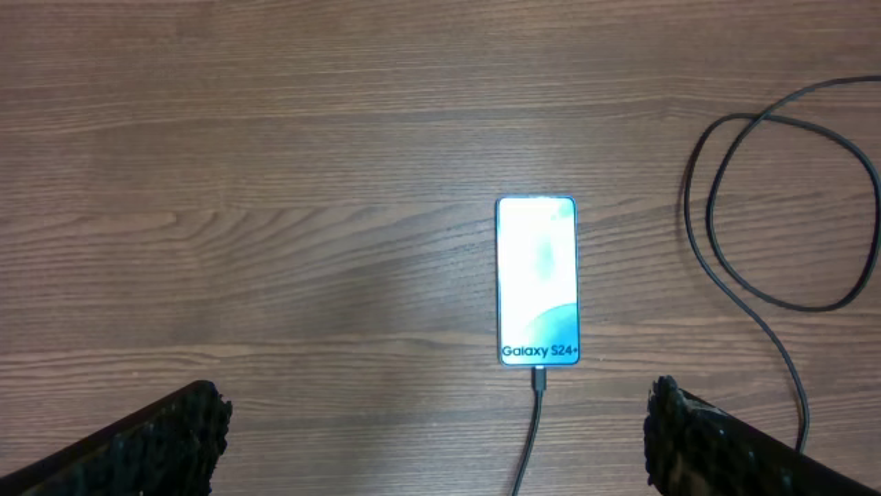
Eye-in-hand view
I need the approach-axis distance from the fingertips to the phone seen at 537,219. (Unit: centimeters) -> About 31.8 cm.
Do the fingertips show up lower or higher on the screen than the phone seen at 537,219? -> In the image, the fingertips appear lower than the phone seen at 537,219.
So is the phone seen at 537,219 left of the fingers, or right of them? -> Right for the phone seen at 537,219.
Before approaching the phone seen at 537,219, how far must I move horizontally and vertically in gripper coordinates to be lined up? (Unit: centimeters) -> It's 8.9 cm to the right and 8.8 cm down in the gripper's frame.
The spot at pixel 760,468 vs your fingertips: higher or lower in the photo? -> In the photo, the spot at pixel 760,468 appears lower than the fingertips.
